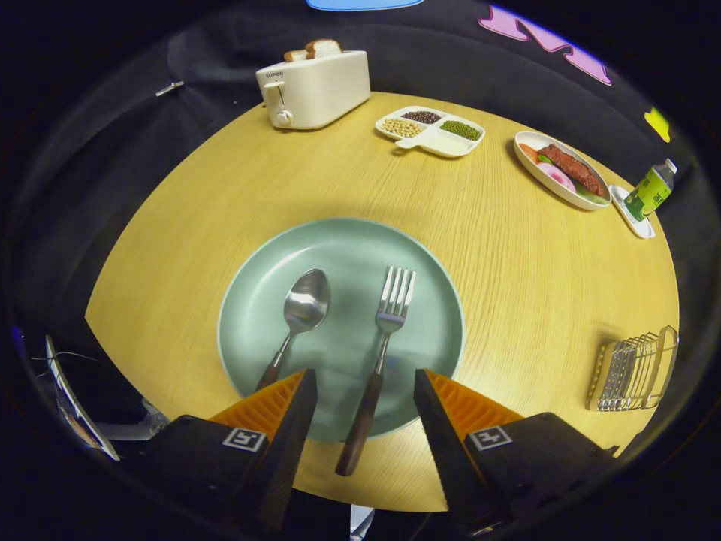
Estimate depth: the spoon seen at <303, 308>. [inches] Close to 8.1 inches.
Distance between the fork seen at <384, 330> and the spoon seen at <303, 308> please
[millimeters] Roughly 72 millimeters.
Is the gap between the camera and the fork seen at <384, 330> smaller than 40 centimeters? Yes.
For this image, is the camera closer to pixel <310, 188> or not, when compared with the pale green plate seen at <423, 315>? No.
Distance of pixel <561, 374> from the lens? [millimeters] Around 163 millimeters.
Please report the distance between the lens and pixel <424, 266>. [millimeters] Close to 209 millimeters.
